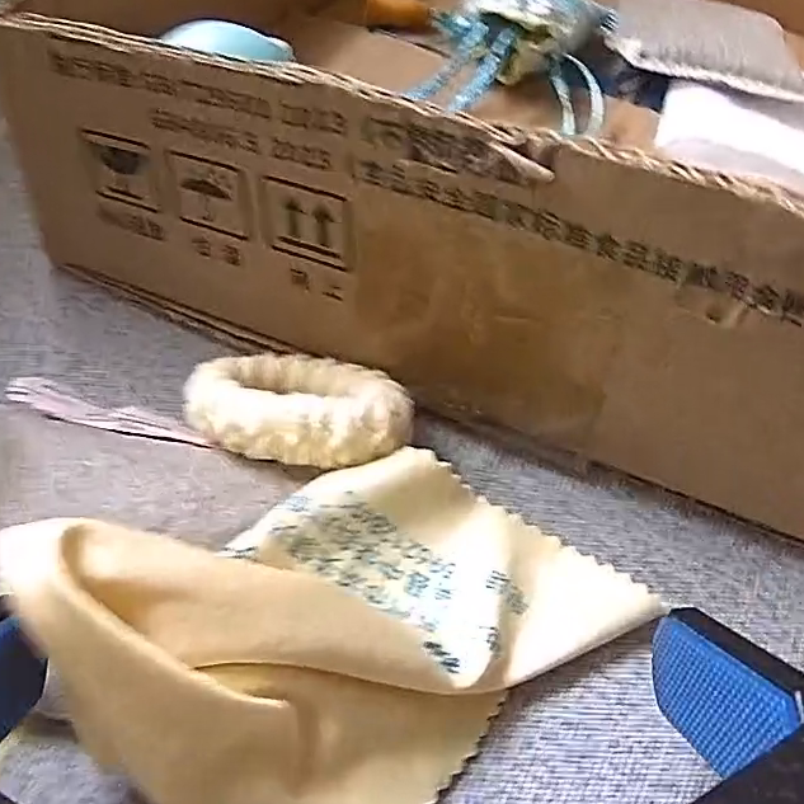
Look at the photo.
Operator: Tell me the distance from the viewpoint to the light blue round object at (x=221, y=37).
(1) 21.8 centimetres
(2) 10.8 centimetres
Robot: (1) 21.8 centimetres
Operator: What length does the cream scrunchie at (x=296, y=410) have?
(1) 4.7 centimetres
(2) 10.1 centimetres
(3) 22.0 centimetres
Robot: (1) 4.7 centimetres
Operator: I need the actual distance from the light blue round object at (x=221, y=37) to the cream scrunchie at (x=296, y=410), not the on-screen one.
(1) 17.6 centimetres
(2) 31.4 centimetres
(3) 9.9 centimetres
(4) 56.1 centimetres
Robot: (3) 9.9 centimetres
